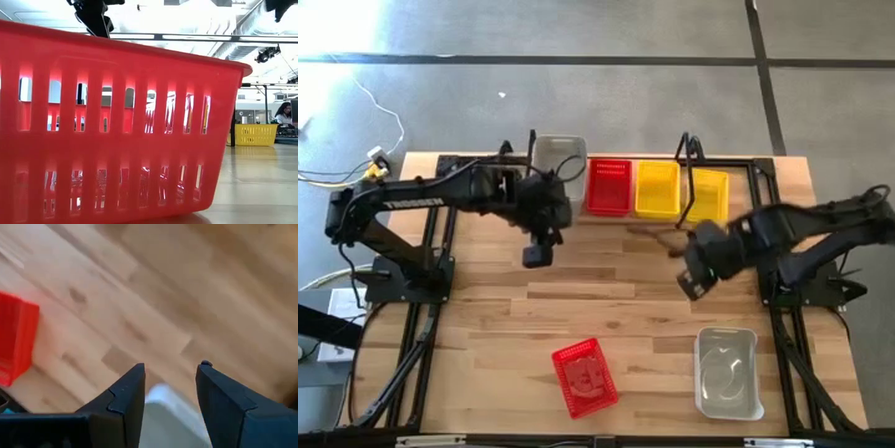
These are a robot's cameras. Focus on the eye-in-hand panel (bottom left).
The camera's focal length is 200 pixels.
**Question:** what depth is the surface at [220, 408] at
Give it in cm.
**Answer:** 7.5 centimeters

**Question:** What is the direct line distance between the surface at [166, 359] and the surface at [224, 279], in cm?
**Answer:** 15.7 centimeters

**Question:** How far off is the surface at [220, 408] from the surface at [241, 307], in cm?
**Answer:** 27.2 centimeters

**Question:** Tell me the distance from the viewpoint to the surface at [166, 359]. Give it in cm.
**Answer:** 34.0 centimeters

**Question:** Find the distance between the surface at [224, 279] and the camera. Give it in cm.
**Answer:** 30.8 centimeters

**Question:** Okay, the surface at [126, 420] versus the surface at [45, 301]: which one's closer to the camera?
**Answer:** The surface at [126, 420]

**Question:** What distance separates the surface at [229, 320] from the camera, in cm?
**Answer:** 31.6 centimeters

